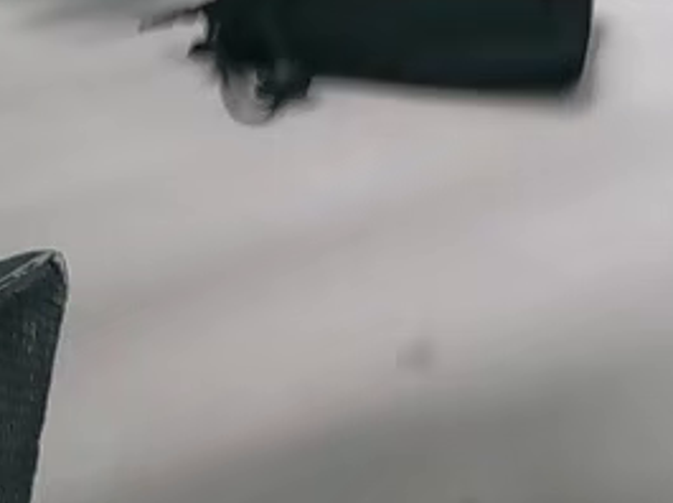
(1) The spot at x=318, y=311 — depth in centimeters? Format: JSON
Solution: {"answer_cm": 26.3}
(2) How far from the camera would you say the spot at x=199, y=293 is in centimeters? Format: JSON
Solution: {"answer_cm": 26.7}
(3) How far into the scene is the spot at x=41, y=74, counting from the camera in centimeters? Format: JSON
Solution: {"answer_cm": 37.1}
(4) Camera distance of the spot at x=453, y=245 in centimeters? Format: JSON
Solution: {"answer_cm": 28.9}
